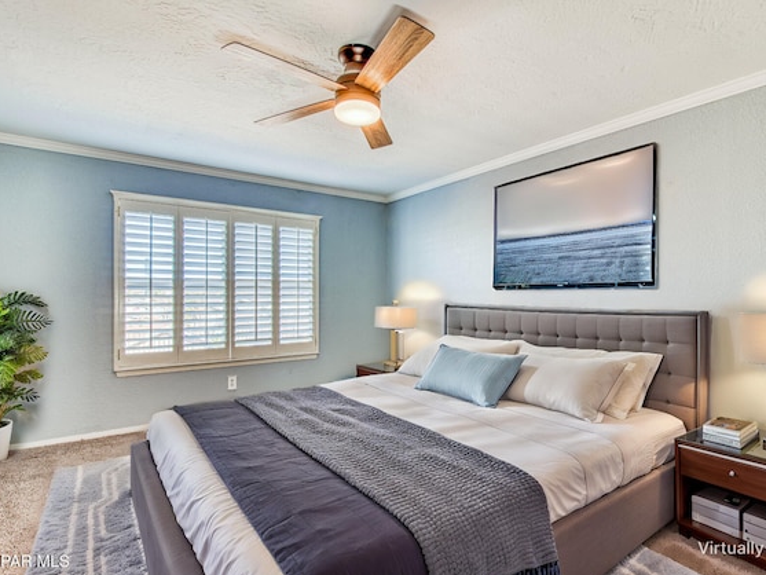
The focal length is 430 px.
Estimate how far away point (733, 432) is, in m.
2.236
